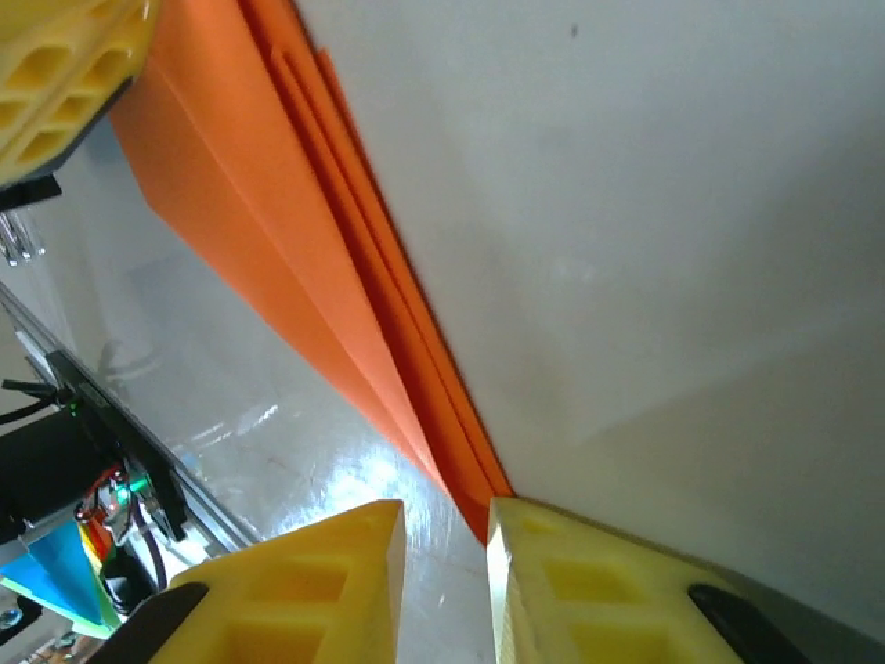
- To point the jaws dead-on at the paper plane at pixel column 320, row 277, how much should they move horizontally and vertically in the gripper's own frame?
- left 24 millimeters, then up 36 millimeters
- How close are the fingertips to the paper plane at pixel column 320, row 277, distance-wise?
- 50 millimeters
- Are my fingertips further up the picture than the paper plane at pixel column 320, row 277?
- no
